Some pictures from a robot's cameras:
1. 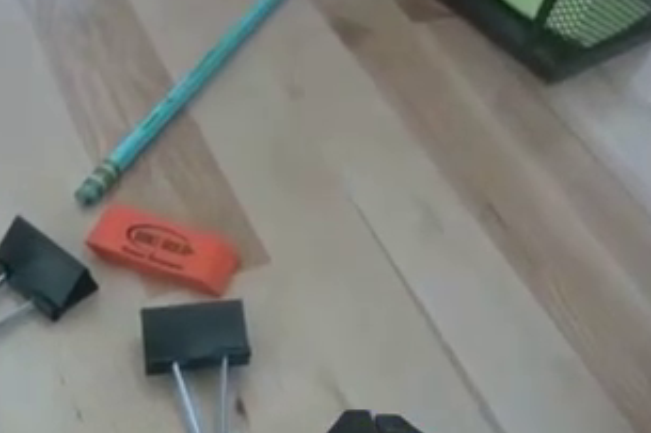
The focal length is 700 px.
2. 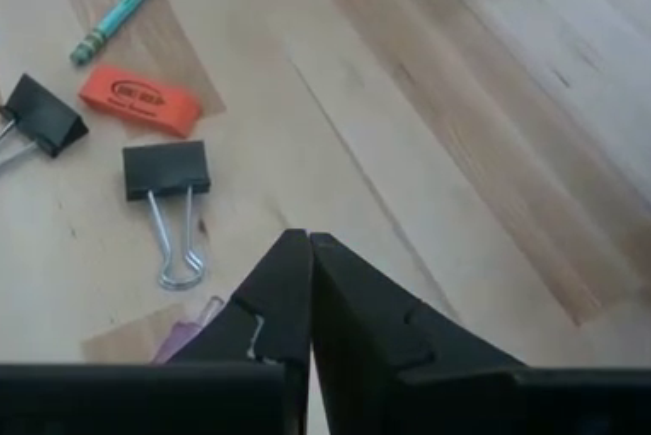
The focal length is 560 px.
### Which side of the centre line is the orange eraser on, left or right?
left

